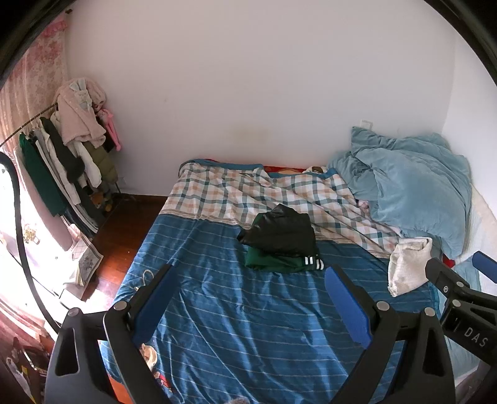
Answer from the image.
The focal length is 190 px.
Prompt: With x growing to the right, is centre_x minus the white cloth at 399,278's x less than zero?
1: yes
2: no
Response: 1

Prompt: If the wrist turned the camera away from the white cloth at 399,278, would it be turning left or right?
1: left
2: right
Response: 1

